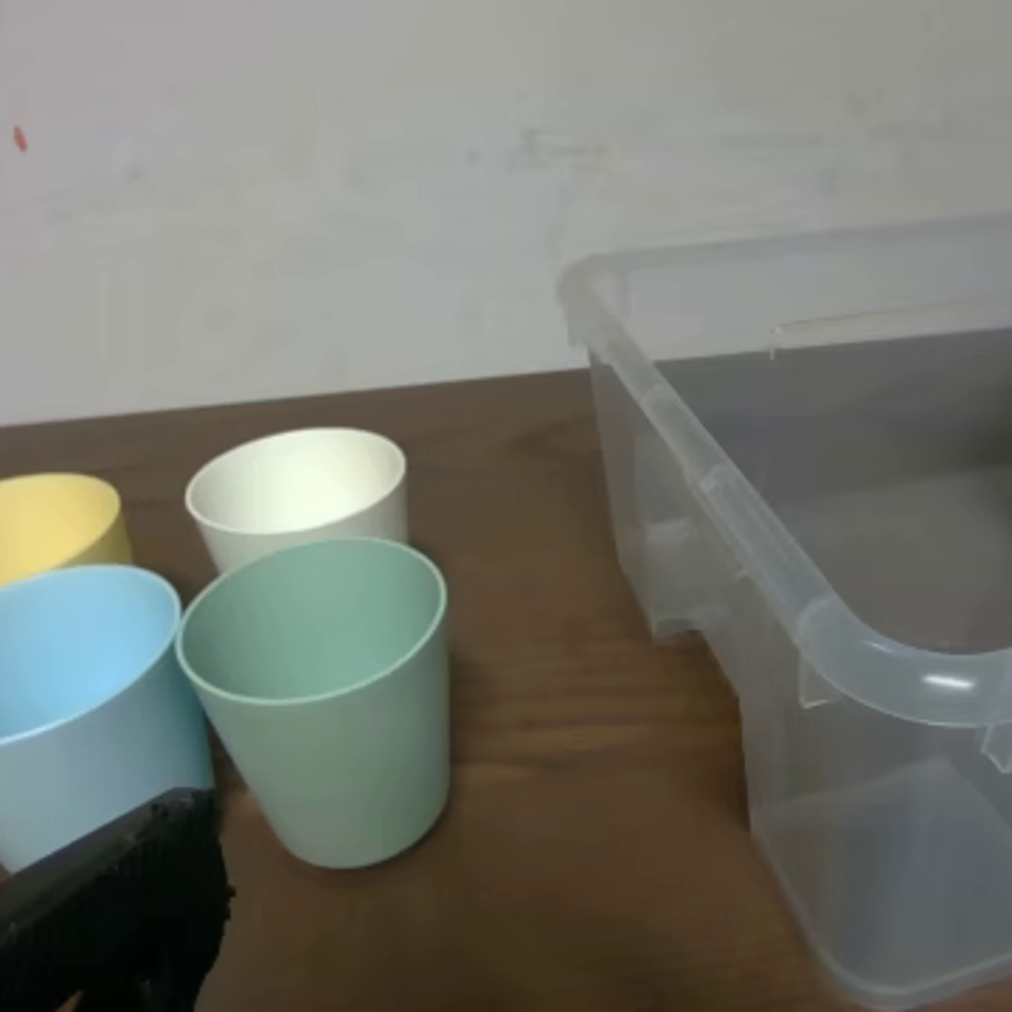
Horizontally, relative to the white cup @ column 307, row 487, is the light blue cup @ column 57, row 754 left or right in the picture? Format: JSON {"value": "left"}
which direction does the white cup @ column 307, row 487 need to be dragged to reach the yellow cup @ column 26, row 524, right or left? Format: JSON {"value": "left"}
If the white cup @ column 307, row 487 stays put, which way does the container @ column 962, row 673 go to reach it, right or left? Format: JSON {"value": "left"}
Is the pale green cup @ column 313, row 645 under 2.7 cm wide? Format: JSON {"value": false}
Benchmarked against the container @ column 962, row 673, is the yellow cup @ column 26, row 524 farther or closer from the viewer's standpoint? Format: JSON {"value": "farther"}
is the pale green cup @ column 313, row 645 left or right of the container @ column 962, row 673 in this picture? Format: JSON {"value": "left"}
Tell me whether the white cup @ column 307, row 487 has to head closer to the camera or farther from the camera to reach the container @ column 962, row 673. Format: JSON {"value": "closer"}
